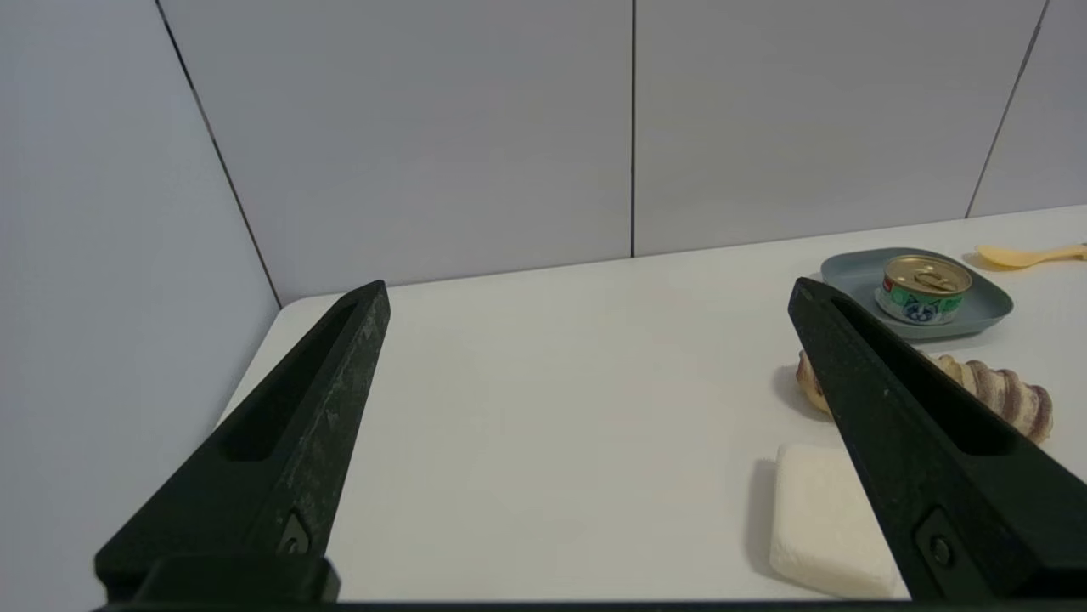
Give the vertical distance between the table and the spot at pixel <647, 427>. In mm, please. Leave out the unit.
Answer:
0
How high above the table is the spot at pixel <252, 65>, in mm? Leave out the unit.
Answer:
242
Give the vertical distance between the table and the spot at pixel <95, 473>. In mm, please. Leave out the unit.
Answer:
63
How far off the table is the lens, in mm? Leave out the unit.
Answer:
297
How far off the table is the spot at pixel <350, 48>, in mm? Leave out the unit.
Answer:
246
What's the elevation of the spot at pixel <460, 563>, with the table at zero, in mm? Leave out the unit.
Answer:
0
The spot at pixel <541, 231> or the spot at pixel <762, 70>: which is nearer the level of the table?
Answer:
spot at pixel <541, 231>
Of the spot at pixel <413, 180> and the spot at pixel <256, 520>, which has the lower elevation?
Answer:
spot at pixel <413, 180>
